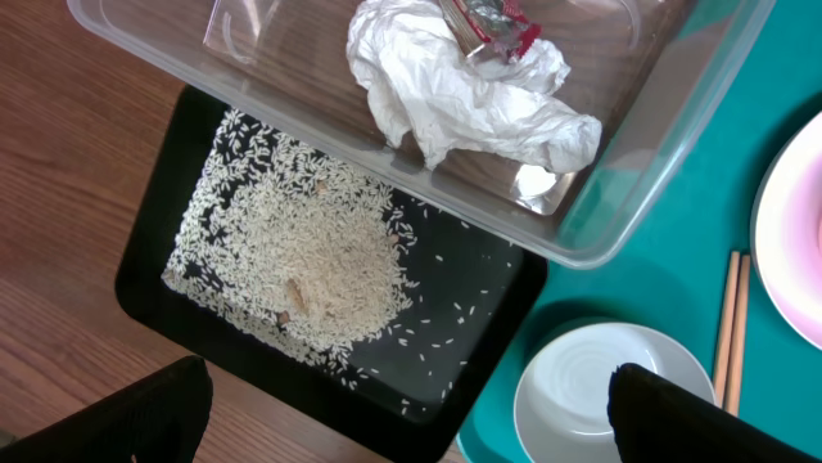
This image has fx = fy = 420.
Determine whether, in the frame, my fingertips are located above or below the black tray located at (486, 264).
In the frame, the fingertips are below the black tray located at (486, 264).
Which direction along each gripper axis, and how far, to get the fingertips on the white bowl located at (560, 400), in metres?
The fingertips will meet the white bowl located at (560, 400) after a gripper-frame move of 0.107 metres right, 0.169 metres down and 0.146 metres forward.
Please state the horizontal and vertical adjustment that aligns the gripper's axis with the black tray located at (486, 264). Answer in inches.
The alignment correction needed for the black tray located at (486, 264) in the gripper's frame is 2.1 inches right and 3.2 inches down.
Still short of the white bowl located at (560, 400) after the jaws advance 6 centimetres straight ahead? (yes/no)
Yes
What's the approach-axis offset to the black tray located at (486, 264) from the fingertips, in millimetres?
About 192 millimetres, forward only.
